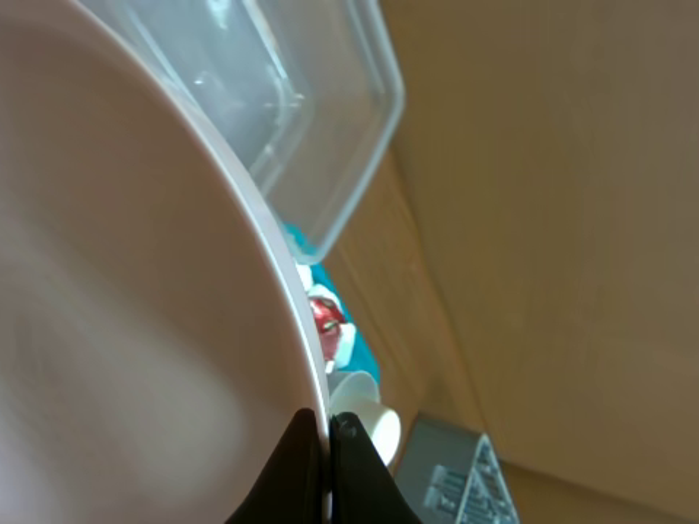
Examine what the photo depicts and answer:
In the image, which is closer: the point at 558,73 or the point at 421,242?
the point at 558,73

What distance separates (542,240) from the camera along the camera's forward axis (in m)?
0.60

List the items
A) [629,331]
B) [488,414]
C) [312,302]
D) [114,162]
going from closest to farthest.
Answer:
[114,162] < [312,302] < [629,331] < [488,414]

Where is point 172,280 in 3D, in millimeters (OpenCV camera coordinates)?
(-41, 4, 108)

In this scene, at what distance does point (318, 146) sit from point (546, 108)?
0.23 m

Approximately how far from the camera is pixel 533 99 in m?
0.47

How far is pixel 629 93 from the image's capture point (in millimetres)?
427

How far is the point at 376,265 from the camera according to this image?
58.9 centimetres

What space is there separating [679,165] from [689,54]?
4.25 inches

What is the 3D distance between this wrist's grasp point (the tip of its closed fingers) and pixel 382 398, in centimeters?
56.4

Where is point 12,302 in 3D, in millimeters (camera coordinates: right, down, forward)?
(-89, 11, 120)

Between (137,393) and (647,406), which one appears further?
(647,406)

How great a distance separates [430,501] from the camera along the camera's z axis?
0.66 metres

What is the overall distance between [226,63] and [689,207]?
0.46m

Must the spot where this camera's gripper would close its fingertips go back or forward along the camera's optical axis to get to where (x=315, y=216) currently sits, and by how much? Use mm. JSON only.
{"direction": "forward", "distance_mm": 238}

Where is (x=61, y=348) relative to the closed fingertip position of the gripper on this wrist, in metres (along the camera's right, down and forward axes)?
(-0.071, -0.011, 0.026)

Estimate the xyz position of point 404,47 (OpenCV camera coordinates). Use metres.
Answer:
(0.055, -0.220, 0.486)

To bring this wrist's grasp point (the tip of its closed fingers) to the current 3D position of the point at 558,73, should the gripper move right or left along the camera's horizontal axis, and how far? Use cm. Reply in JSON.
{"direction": "right", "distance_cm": 19.6}

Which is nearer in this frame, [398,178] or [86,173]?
[86,173]

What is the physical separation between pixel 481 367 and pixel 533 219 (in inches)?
16.15

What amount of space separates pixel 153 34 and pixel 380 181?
1.085ft

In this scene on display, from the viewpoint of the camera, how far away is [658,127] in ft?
1.44

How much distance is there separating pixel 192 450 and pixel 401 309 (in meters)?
0.55

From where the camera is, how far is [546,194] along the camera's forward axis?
54.6 cm

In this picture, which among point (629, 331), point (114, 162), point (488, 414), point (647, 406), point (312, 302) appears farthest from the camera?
point (488, 414)

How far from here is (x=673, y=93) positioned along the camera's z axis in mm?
412

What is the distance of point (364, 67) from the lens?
357mm
